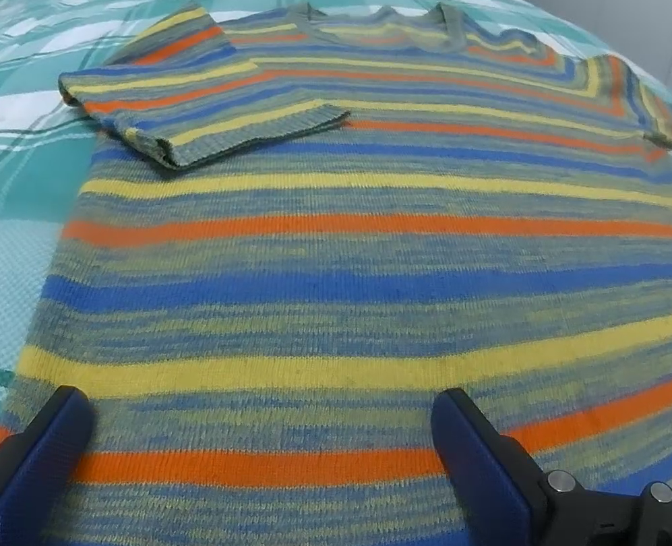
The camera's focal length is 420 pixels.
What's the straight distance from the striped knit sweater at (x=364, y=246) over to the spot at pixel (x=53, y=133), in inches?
It comes to 7.5 inches.
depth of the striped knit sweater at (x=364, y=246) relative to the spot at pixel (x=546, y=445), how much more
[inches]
Roughly 1.6 inches farther from the camera.
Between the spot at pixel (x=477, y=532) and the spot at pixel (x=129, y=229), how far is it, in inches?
It comes to 5.6 inches.
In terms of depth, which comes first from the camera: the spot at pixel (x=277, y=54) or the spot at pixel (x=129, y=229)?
Closer: the spot at pixel (x=129, y=229)
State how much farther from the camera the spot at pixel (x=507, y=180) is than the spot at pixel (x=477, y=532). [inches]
Roughly 3.8 inches farther from the camera.
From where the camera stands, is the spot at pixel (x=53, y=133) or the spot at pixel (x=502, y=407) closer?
The spot at pixel (x=502, y=407) is the nearer one.
